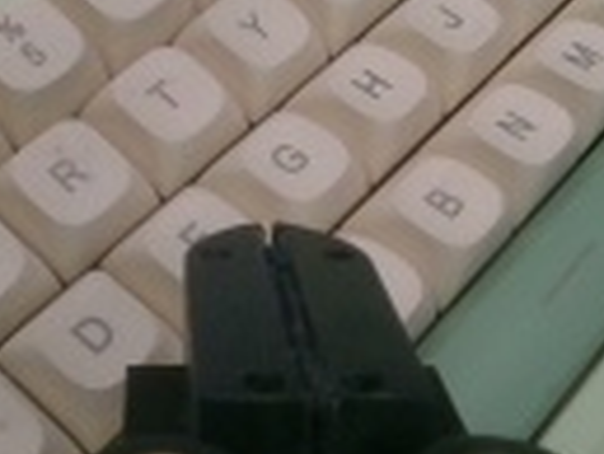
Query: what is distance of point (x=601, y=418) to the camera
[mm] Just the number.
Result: 135
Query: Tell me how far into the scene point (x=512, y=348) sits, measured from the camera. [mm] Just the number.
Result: 133
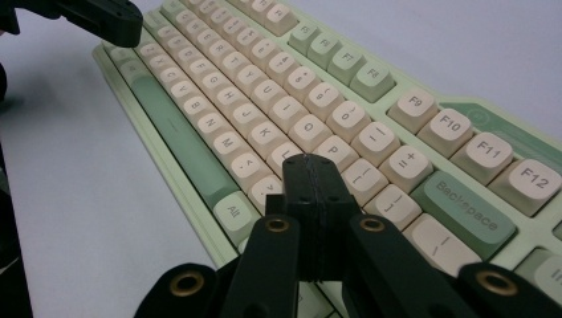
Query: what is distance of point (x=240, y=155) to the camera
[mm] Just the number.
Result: 150
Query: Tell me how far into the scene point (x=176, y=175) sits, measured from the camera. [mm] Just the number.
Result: 158
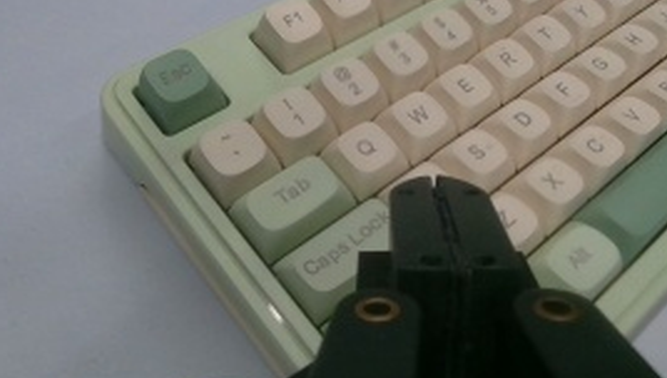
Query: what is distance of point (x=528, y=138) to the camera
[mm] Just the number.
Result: 146
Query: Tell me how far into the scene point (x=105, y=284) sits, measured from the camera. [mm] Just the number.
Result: 155
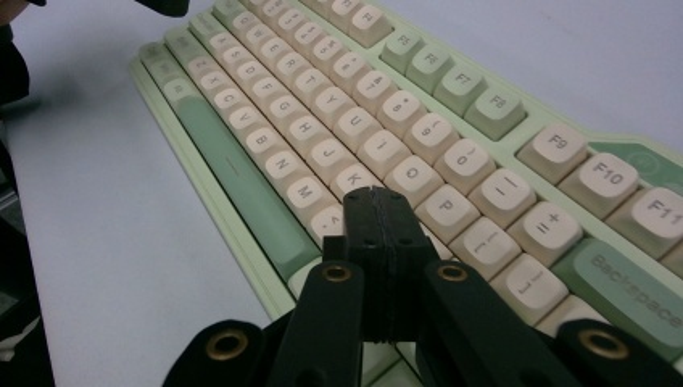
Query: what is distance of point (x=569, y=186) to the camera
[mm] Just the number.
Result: 125
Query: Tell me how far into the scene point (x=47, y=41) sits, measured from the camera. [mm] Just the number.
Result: 307
